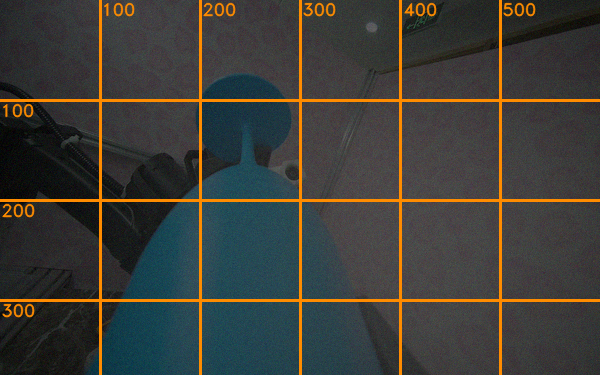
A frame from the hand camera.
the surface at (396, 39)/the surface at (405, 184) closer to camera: surface at (405, 184)
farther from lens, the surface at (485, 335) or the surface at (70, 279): surface at (70, 279)
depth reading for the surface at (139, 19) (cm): 55
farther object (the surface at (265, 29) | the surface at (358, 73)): surface at (358, 73)
